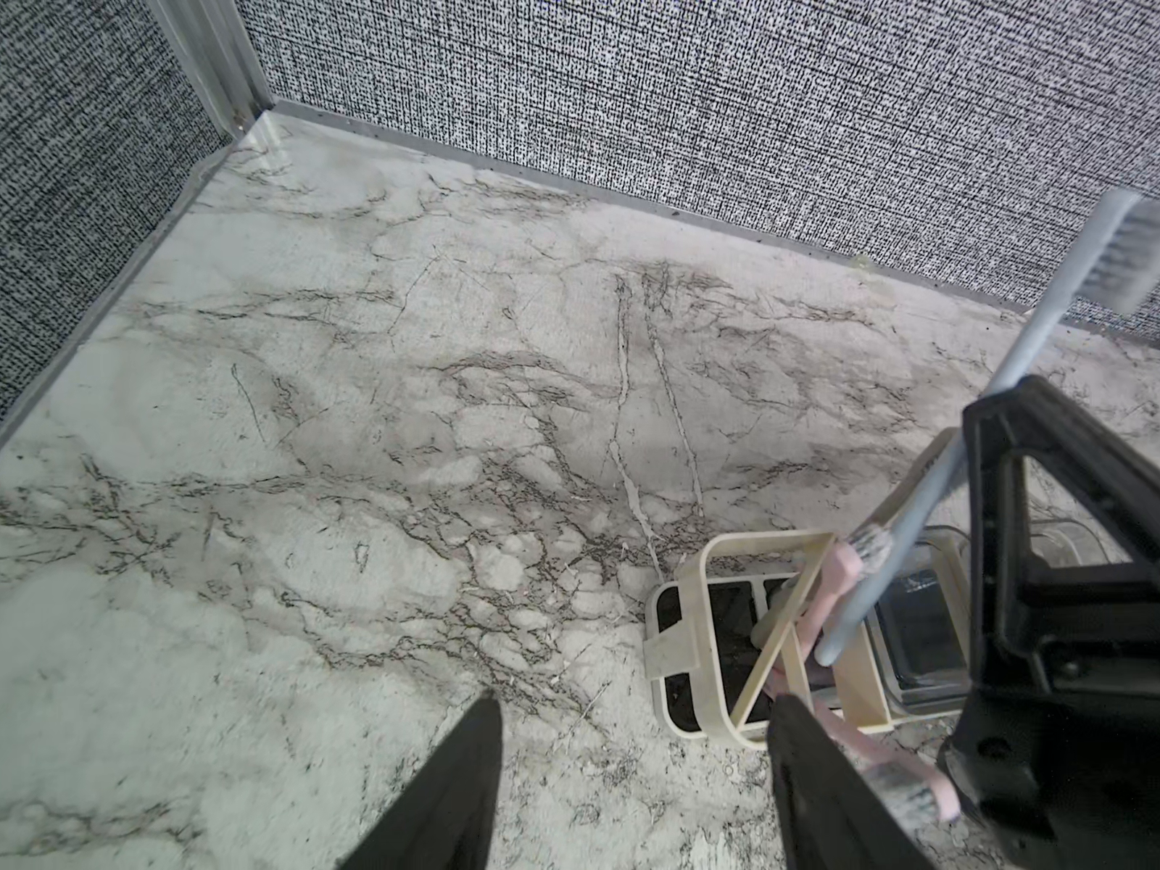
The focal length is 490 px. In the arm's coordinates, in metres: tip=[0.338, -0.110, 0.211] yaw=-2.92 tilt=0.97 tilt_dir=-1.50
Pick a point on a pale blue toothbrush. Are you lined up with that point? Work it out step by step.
Pale blue toothbrush: pixel (1033, 339)
Where the gripper would land if lowered vertically: (552, 718)
Error right in the picture ~ 0.100 m
Error up in the picture ~ 0.081 m
Picture right, in the arm's axes = (cos(yaw), sin(yaw)) = (cos(-2.92), sin(-2.92)) = (-0.976, -0.220)
Picture up, in the arm's axes = (-sin(yaw), cos(yaw)) = (0.220, -0.976)
Move = error right * picture right + error up * picture up = 0.100 * (-0.976, -0.220) + 0.081 * (0.220, -0.976) = (-0.080, -0.101) m
New position = tip + move = (0.338, -0.110) + (-0.080, -0.101) = (0.258, -0.211) m
Length of the move = sqrt((-0.080)**2 + (-0.101)**2) = 0.129 m
Lined up (within 0.02 m)? 0.129 >= 0.02, so no
